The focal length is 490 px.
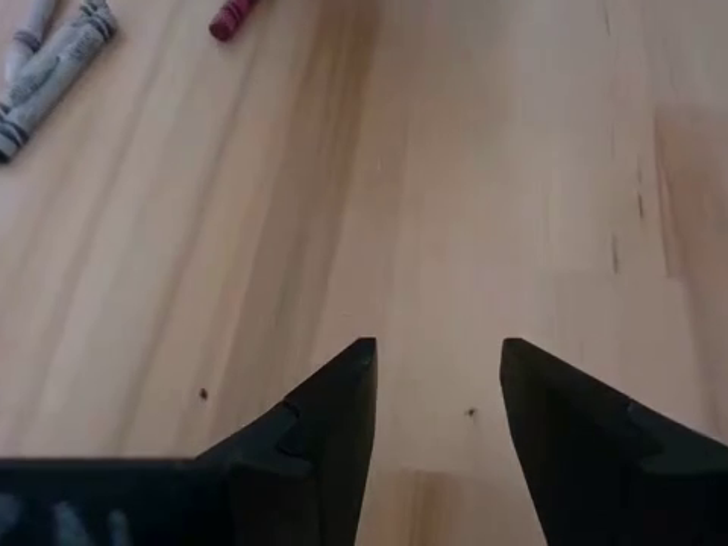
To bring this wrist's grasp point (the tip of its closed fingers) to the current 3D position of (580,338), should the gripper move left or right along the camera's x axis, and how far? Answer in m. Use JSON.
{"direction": "right", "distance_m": 0.046}

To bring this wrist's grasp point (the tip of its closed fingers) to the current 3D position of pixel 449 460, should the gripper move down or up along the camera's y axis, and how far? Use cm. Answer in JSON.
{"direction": "down", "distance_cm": 3.1}

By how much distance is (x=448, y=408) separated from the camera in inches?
5.46

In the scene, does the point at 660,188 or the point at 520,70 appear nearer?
the point at 660,188

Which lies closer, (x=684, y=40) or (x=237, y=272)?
(x=237, y=272)

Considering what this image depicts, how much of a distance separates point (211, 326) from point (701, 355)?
0.489 feet

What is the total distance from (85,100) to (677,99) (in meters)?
0.23

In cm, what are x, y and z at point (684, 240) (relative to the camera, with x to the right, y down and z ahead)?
(10.6, -1.1, 15.4)

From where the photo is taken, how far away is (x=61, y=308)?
16.5 cm

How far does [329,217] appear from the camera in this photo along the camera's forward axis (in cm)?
17.0

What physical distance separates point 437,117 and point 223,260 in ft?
0.31

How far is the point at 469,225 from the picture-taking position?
0.538 ft

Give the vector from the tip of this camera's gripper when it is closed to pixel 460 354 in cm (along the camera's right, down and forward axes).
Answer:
(1.0, 0.4, 3.7)

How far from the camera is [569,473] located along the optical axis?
0.07 m

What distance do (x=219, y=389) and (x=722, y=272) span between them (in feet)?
0.53

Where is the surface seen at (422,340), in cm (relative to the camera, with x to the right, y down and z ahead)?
(1.8, 2.1, 14.8)

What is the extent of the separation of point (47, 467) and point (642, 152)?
7.51 inches

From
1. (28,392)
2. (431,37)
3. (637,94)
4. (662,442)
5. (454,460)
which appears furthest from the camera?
(431,37)

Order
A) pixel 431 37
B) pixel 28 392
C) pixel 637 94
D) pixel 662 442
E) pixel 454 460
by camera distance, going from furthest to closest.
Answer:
pixel 431 37 → pixel 637 94 → pixel 28 392 → pixel 454 460 → pixel 662 442

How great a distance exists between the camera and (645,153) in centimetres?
17.0

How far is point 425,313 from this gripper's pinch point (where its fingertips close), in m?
0.04

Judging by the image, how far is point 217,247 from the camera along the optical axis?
169 mm

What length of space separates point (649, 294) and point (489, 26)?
0.429 ft

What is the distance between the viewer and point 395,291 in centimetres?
15.6

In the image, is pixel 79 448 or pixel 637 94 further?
pixel 637 94

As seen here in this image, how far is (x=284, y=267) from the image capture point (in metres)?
0.16

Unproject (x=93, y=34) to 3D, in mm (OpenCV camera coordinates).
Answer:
(-112, -99, 213)
